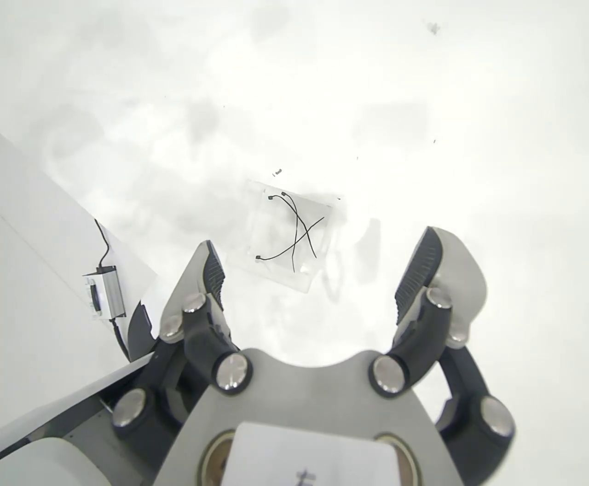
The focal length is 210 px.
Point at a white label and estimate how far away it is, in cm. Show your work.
Location: (267, 454)
Edge pixels: (229, 454), (395, 454)
Size in the image = 395 - 229 = 166 px
True size ≈ 3.6 cm
Distance = focal length * true size / size in the image = 210 * 3.6 / 166 = 4.6 cm
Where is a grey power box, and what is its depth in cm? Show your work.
Location: (105, 297)
Edge pixels: (98, 268), (109, 319)
Size in the image = sqrt((109 - 98)^2 + (319 - 268)^2) = 52 px
True size ≈ 27.1 cm
Distance = focal length * true size / size in the image = 210 * 27.1 / 52 = 109.4 cm
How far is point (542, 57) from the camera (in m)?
0.18
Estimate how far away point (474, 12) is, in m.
0.19
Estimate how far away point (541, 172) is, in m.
0.19
